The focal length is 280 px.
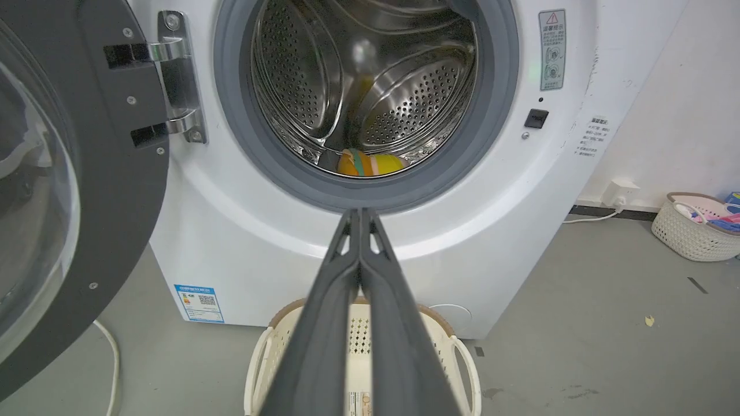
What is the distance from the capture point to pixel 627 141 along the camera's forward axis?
0.903m

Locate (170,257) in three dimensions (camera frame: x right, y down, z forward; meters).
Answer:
(-0.307, 0.091, 0.445)

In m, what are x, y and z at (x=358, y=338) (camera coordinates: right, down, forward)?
(-0.009, 0.257, 0.523)

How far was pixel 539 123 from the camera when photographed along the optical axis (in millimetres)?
337

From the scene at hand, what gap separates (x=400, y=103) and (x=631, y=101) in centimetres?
45.2

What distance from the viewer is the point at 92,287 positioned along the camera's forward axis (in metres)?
0.282

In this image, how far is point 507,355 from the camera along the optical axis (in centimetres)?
58.5

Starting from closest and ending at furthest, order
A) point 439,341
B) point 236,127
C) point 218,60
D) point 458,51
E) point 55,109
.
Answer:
point 55,109 < point 218,60 < point 236,127 < point 439,341 < point 458,51

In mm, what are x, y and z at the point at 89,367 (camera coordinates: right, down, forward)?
(-487, 300, 479)

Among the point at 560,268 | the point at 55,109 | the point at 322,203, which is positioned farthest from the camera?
the point at 560,268

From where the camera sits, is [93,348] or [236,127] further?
[93,348]

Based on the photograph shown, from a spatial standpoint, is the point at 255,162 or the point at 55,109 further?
the point at 255,162

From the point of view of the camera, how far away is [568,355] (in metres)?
0.597

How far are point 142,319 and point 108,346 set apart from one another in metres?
0.067

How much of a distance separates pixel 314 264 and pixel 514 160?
327 mm

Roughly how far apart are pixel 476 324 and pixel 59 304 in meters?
0.602

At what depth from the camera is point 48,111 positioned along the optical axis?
8.34 inches

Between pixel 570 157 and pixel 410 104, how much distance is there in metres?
0.410

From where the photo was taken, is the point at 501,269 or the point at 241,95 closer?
the point at 241,95

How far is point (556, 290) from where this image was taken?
742 mm

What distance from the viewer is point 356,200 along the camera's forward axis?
0.405 m

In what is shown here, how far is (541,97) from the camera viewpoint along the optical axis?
1.052 ft

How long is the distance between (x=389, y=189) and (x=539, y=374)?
0.513 meters
